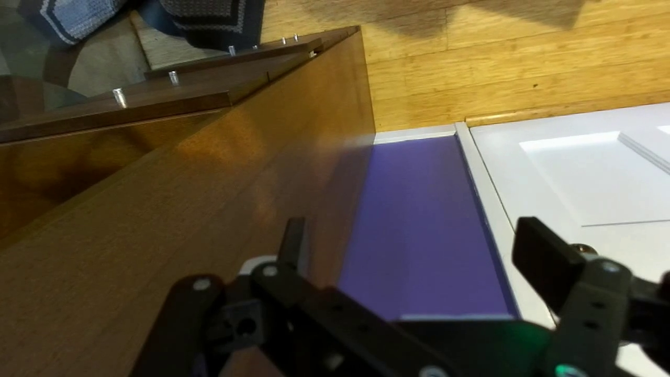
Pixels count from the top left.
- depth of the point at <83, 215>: 20.2 cm
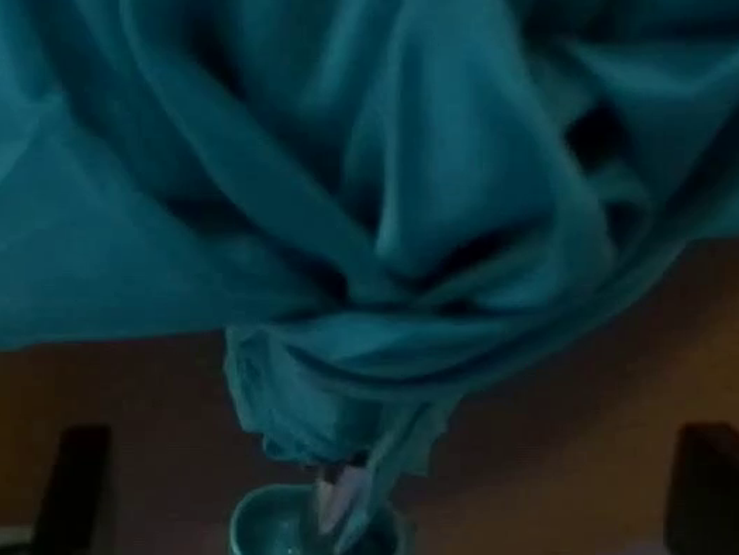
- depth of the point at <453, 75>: 10.4 cm
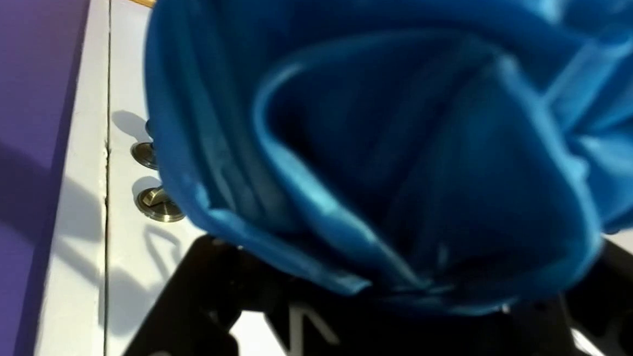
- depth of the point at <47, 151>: 49.9 cm
